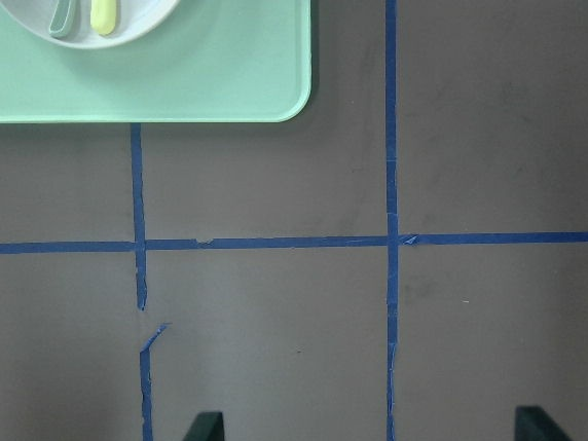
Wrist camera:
(1) Which half of the photo should I crop off to remove the part of the white plate at (138,23), right or left?
Solution: left
(2) If this photo were cut into a left photo and a right photo, which one, left or right, would the white plate at (138,23) mostly fit into?
Solution: left
